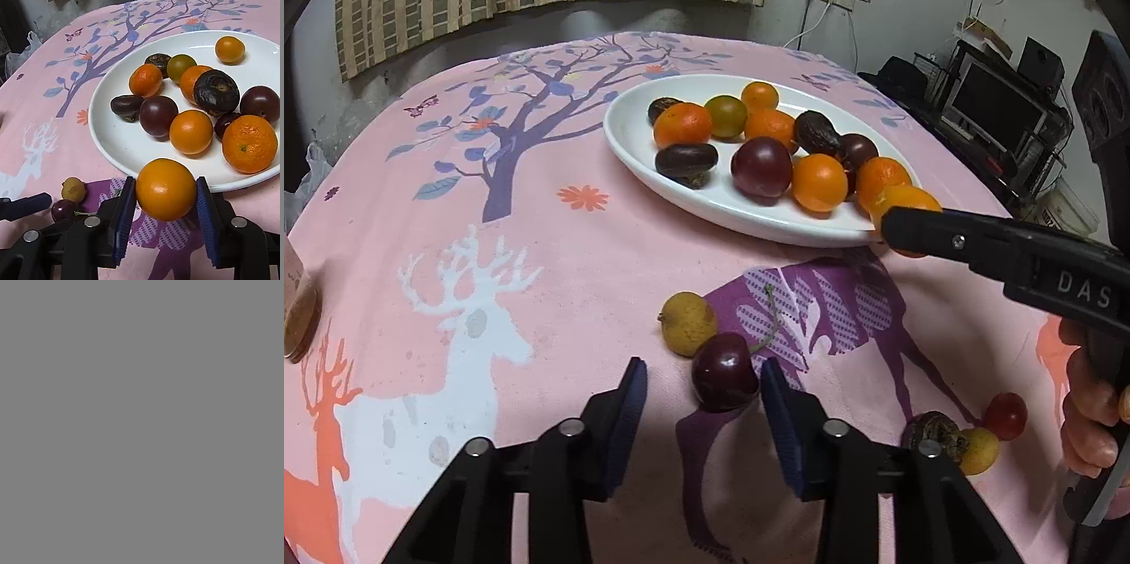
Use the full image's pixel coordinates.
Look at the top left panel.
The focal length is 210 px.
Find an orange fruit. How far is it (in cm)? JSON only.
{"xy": [165, 189], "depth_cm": 10.8}
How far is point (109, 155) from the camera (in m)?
0.172
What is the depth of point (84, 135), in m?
0.243
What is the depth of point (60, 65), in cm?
40.6
